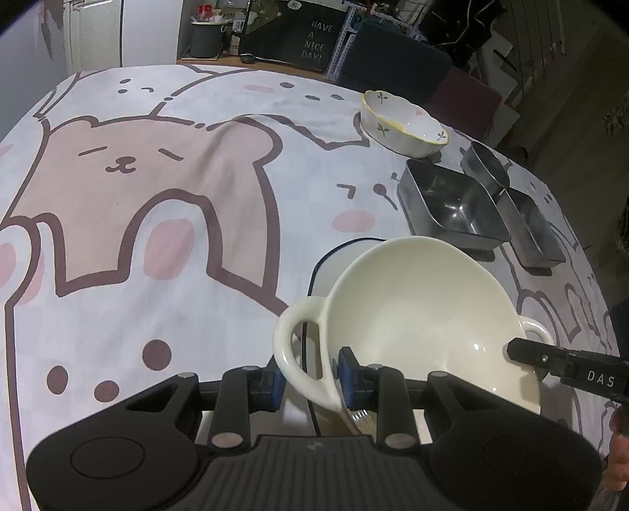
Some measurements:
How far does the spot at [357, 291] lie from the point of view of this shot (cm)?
18.9 cm
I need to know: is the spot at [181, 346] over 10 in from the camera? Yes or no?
no
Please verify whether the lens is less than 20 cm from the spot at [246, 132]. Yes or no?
no
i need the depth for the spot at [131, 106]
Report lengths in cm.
29.0 cm
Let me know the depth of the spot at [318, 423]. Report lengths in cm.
18.5 cm
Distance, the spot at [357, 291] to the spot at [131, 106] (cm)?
39.1 cm
